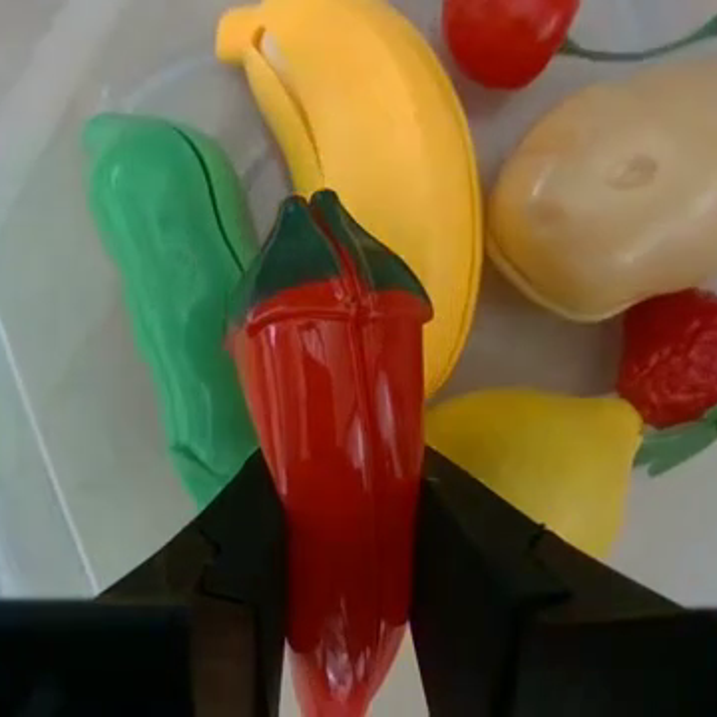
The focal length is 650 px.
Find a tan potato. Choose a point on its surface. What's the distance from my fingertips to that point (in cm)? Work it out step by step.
Where the fingertips would meet: at (326, 477), depth ≈ 11.0 cm
Tan potato: at (630, 190), depth ≈ 11.3 cm
Forward = object depth - fingertip depth = 11.3 - 11.0 = 0.3 cm
Right of the fingertips ≈ 5.4 cm
Down from the fingertips ≈ -5.0 cm
Straight-line distance = sqrt(forward^2 + right^2 + down^2) = sqrt(0.3^2 + 5.4^2 + (-5.0)^2) = 7.4 cm
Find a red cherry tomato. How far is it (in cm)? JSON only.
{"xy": [512, 30], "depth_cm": 12.1}
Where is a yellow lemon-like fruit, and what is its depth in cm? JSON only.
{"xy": [550, 459], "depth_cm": 11.9}
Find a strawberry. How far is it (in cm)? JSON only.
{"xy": [710, 359], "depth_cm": 12.4}
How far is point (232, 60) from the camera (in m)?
0.134
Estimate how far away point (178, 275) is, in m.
0.124
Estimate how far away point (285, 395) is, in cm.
8.8
